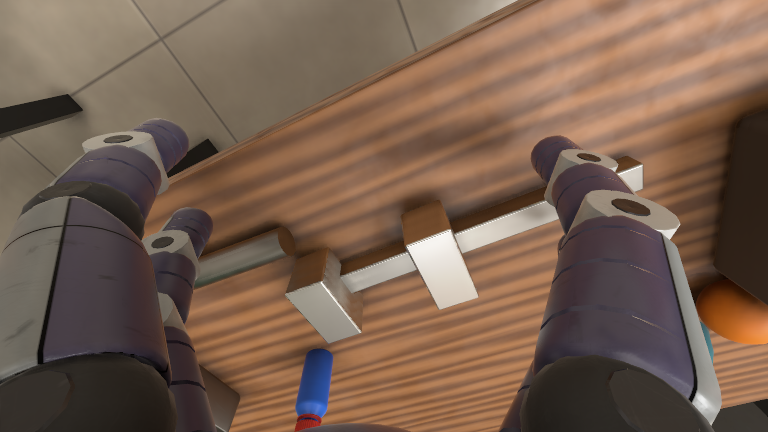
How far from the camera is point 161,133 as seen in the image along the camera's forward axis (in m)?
0.159

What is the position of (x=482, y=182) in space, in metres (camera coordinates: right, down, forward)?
(0.079, -0.027, 0.244)

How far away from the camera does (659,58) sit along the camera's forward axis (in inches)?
7.88

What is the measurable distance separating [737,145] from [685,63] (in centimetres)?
8.1

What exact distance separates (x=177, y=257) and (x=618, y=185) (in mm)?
213

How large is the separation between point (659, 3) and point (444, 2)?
721 millimetres

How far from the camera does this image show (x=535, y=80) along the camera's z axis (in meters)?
0.205

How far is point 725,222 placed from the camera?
260 millimetres

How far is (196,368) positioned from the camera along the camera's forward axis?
0.120 meters

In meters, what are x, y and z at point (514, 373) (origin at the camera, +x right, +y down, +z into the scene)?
(0.166, 0.200, 0.387)

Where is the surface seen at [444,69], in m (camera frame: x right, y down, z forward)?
(0.040, -0.096, 0.200)

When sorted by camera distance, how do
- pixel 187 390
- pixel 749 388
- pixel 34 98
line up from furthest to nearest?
pixel 34 98, pixel 749 388, pixel 187 390

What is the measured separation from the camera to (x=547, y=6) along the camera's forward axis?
183 mm

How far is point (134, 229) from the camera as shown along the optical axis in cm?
10.5

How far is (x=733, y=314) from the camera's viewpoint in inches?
10.91

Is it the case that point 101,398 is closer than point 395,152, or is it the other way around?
point 101,398

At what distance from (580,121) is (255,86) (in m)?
0.873

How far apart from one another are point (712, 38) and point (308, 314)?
0.341m

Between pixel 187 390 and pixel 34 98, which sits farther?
pixel 34 98

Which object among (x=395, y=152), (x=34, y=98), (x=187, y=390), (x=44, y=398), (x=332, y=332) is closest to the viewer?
(x=44, y=398)

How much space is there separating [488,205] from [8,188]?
1529mm

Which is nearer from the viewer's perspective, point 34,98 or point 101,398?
point 101,398

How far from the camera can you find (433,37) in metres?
0.814
